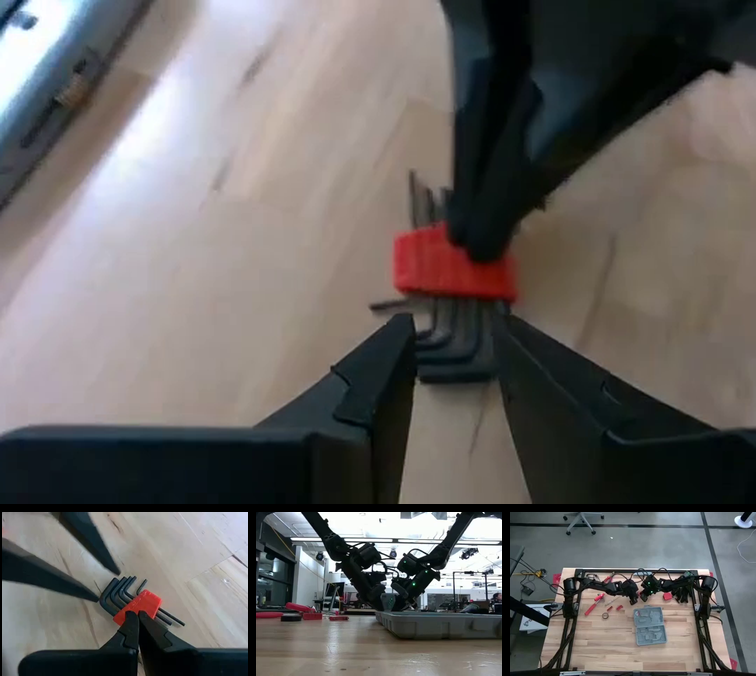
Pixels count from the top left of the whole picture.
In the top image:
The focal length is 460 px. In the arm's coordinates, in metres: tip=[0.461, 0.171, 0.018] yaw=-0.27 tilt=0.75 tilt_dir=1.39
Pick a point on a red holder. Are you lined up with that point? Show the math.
Red holder: at (452, 263)
Where the gripper would land if it went straight down: (454, 349)
Error right in the image ≈ 0.000 m
Error up in the image ≈ 0.024 m
Image right, in the arm's axes = (cos(yaw), sin(yaw)) = (cos(-0.27), sin(-0.27)) = (0.964, -0.267)
Image up, in the arm's axes = (-sin(yaw), cos(yaw)) = (0.267, 0.964)
Move = error right × image right + error up × image up = 0.000 × (0.964, -0.267) + 0.024 × (0.267, 0.964) = (0.006, 0.023) m
Target = tip + move = (0.461, 0.171) + (0.006, 0.023) = (0.467, 0.194) m
Distance to move = √(0.006² + 0.023²) = 0.024 m
Lined up (within 0.02 m)? 0.024 ≥ 0.02, so no
